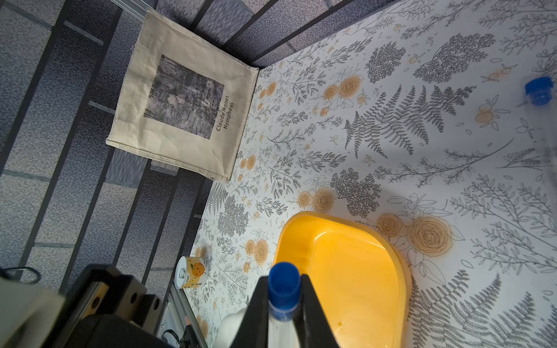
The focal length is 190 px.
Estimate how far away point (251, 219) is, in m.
0.453
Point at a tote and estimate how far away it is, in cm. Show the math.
Pixel: (180, 105)
Edge pixels: (165, 163), (205, 41)
Apparent span = √((205 - 165)² + (163 - 41)²) = 128 px
Physical span ≈ 35.0 cm
Depth = focal length × physical span / apparent span = 190 × 35.0 / 128 = 52.0 cm
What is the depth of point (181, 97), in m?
0.526
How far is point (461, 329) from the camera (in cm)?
17.9
